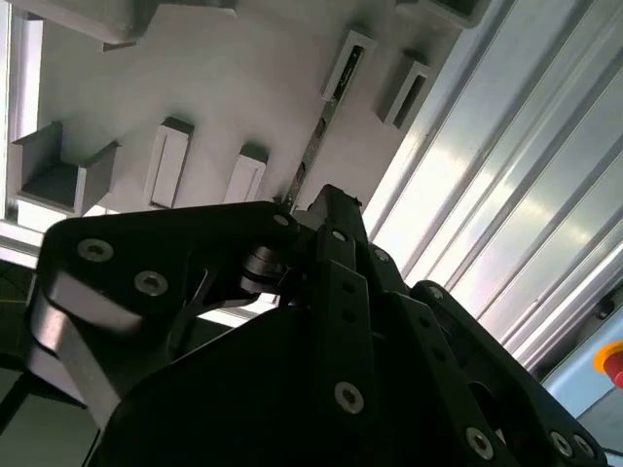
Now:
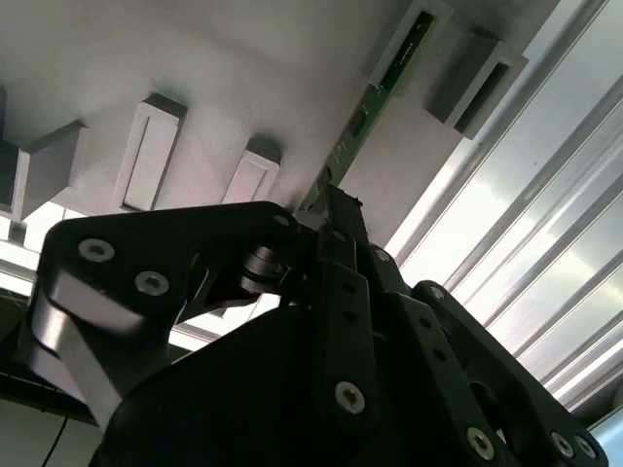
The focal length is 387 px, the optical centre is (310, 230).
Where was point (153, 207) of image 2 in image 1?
[173, 204]
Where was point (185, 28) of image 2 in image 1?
[188, 69]
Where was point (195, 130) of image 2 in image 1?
[201, 142]
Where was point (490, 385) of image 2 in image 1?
on the gripper
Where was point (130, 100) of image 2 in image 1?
[152, 124]
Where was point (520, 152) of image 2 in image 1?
[457, 139]
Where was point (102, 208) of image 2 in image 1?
[135, 207]
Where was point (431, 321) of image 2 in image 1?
on the gripper
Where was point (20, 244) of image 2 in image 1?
hidden
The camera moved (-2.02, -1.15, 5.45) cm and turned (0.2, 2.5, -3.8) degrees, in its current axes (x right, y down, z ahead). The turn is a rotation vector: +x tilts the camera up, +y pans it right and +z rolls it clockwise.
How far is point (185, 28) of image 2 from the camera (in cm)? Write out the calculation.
Same point in image 1: (188, 69)
Lens distortion: small
Without the rotation = (188, 69) rotated by (-0.2, -2.5, 3.8) degrees = (180, 60)
Parallax in y = 60 - 28 = 32 px
Pixels from centre = 60 - 230 = -170 px
Depth = (focal length * move down - pixels from centre * move ahead) / parallax = (387 * (-1.15) - (-170) * 5.45) / 32 = (-445.05 - (-926.5)) / 32 = 481.45 / 32 = 15.0 cm
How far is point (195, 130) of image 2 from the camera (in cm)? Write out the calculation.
Same point in image 1: (201, 142)
Lens distortion: small
Without the rotation = (201, 142) rotated by (-0.2, -2.5, 3.8) degrees = (189, 135)
Parallax in x = 189 - 195 = -6 px, too small to triangulate
Depth by eye: about 17.7 cm
